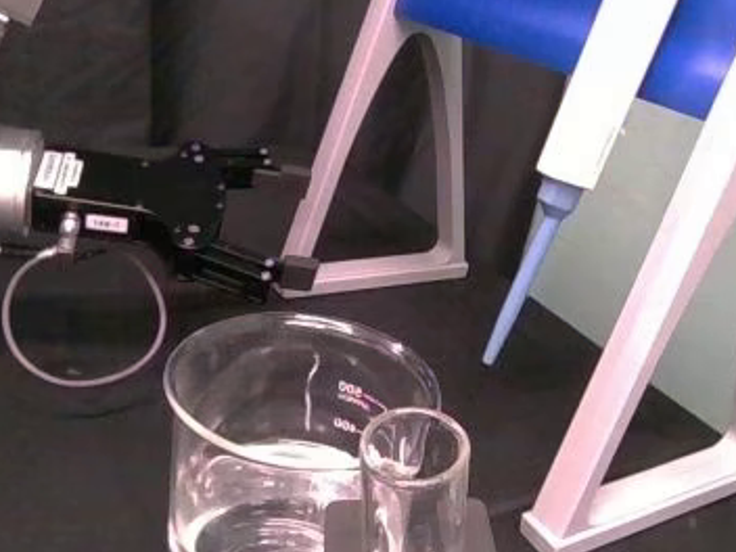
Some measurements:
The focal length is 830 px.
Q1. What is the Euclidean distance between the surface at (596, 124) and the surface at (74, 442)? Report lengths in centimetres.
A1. Just about 30 centimetres.

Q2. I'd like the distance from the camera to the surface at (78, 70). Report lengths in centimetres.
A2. I'd say 83 centimetres.

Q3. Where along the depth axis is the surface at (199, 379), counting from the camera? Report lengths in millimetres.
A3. 297 millimetres from the camera.

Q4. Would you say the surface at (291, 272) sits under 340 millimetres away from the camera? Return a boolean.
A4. false

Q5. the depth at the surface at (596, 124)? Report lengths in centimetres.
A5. 37 centimetres or so.

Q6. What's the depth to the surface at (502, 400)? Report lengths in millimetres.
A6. 535 millimetres, roughly.

